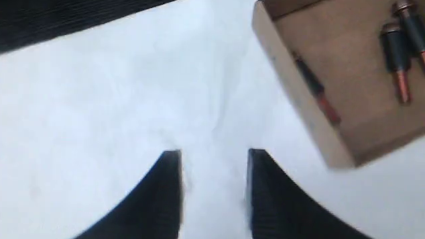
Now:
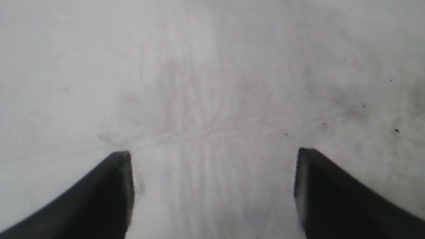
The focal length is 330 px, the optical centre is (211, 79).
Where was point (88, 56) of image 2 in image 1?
out of view
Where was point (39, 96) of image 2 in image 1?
out of view
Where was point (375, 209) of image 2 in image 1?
on the gripper
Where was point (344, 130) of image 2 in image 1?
out of view
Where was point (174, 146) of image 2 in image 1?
out of view
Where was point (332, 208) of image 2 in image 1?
on the gripper
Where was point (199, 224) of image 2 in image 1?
out of view
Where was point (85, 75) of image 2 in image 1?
out of view
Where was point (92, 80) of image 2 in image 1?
out of view
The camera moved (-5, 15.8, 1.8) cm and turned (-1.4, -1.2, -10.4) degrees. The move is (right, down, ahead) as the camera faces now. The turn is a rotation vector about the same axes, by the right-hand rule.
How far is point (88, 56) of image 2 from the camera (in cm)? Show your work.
Same point in image 1: out of view, so can't triangulate
Depth ≈ 24.4 cm
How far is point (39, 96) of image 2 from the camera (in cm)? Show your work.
Same point in image 1: out of view, so can't triangulate
Depth ≈ 23.8 cm
